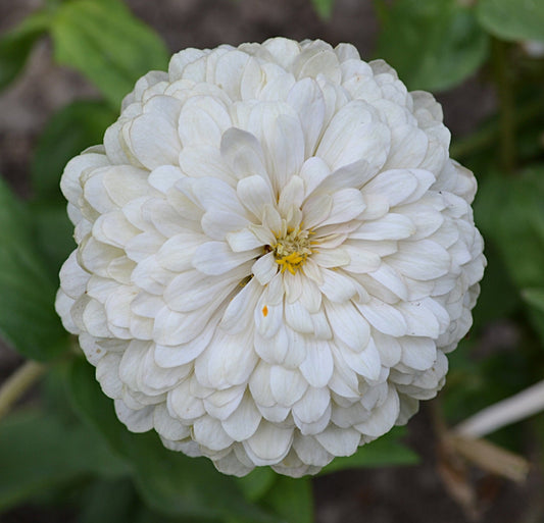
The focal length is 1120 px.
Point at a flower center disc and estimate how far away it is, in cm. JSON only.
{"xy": [292, 249], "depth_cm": 27.8}
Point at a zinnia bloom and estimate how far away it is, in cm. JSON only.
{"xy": [270, 255], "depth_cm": 27.5}
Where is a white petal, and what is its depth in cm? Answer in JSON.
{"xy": [308, 111], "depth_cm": 26.7}
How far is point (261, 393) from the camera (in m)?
0.27
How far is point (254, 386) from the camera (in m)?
0.27
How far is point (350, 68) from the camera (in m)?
0.28
